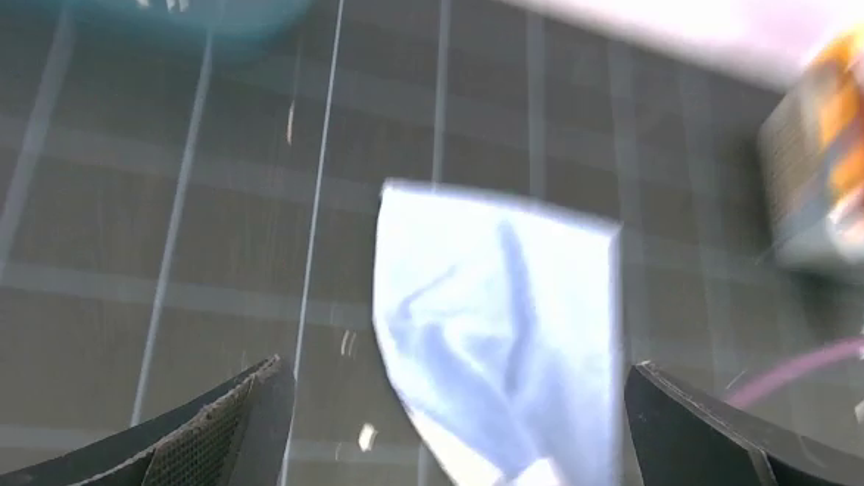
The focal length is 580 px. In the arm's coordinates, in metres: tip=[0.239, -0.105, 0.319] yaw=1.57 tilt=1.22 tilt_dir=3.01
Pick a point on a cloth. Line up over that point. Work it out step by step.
Cloth: pixel (498, 292)
Where the gripper would land: (323, 458)
Offset right in the image: about 0.137 m
Offset up in the image: about 0.142 m
Image right, in the arm's axes = (cos(yaw), sin(yaw)) = (cos(1.57), sin(1.57)) = (0.001, 1.000)
Image up, in the arm's axes = (-sin(yaw), cos(yaw)) = (-1.000, 0.001)
Move = offset right * image right + offset up * image up = 0.137 * (0.001, 1.000) + 0.142 * (-1.000, 0.001) = (-0.142, 0.137) m
Goal = tip + move = (0.239, -0.105) + (-0.142, 0.137) = (0.097, 0.032) m
Distance to move = sqrt((-0.142)^2 + 0.137^2) = 0.197 m
Lined up before moving (within 0.02 m)? 0.197 >= 0.02, so no
